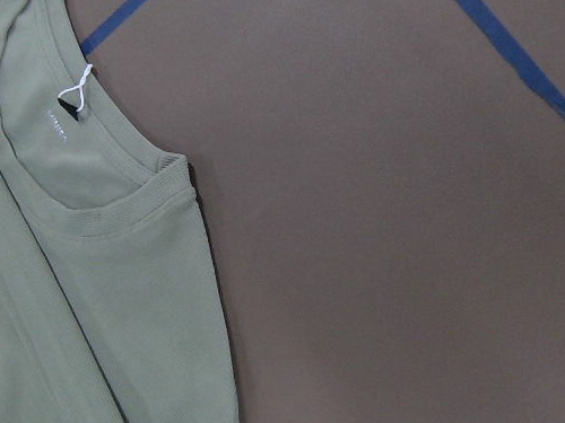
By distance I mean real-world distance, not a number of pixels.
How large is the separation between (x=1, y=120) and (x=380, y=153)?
0.842ft

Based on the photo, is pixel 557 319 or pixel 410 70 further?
pixel 410 70

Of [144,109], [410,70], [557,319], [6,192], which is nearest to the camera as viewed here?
[557,319]

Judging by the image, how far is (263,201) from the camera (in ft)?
0.99

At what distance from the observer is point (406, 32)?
0.928 feet

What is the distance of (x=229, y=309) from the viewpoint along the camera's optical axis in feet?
1.00

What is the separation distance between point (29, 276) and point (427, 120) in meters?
0.27

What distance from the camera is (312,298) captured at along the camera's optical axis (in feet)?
0.95

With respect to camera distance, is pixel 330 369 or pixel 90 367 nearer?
pixel 330 369

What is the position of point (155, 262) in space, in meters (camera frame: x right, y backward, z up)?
(-0.078, -0.318, -0.031)

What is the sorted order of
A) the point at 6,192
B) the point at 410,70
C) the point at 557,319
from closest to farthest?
the point at 557,319 < the point at 410,70 < the point at 6,192

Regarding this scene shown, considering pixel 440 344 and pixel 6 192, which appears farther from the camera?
pixel 6 192

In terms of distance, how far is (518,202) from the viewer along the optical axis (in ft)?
0.87

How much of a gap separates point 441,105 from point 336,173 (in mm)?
66

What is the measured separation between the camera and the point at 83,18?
336 millimetres

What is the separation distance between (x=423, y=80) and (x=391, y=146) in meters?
0.04

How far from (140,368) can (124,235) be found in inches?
3.25

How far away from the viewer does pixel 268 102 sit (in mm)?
303

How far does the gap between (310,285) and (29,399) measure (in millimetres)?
207

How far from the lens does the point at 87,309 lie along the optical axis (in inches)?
13.06

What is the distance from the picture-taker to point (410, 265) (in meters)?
0.28

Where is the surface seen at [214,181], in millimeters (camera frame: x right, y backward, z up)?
(-41, -309, 18)

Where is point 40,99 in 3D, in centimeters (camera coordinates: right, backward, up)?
(-16.1, -34.2, 7.4)
